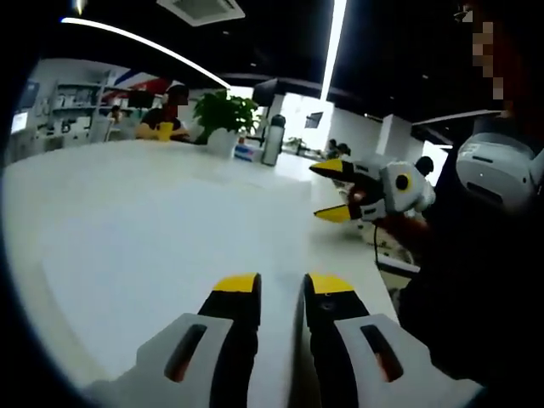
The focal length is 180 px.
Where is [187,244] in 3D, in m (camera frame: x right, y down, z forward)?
(-0.094, 0.046, 0.160)

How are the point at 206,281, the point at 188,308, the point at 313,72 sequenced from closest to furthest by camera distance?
the point at 188,308
the point at 206,281
the point at 313,72

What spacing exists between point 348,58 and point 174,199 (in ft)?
12.76

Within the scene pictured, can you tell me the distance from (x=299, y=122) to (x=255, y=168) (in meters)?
5.16

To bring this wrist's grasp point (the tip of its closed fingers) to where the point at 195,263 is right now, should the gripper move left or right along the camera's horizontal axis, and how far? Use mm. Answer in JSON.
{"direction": "left", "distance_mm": 72}

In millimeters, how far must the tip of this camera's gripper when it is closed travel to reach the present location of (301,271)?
58

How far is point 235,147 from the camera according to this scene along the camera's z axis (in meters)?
0.81

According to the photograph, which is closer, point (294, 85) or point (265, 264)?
point (265, 264)

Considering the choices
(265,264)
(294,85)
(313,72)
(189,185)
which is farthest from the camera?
(294,85)

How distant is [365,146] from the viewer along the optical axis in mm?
5027

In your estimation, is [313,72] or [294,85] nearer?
[313,72]

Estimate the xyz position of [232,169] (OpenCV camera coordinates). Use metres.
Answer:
(-0.150, -0.093, 0.548)

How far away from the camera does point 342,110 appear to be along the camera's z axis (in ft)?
16.34

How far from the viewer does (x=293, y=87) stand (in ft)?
15.98

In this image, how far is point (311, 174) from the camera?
855mm

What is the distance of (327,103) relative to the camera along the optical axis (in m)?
5.01

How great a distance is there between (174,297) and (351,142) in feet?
19.03

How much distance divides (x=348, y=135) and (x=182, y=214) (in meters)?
5.73

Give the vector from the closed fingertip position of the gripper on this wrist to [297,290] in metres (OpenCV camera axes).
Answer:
(0.018, 0.031, 0.020)

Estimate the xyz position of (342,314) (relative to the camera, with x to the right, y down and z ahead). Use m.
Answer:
(0.025, 0.047, 0.060)

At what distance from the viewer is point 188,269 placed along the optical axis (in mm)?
130

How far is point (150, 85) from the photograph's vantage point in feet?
10.46

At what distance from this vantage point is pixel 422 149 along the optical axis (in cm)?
391.7

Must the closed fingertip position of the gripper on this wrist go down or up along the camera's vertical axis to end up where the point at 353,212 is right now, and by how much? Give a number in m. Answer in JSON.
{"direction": "up", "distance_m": 0.032}

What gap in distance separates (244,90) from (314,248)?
5.95 metres

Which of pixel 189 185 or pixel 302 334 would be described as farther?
pixel 189 185

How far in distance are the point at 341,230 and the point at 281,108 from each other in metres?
5.80
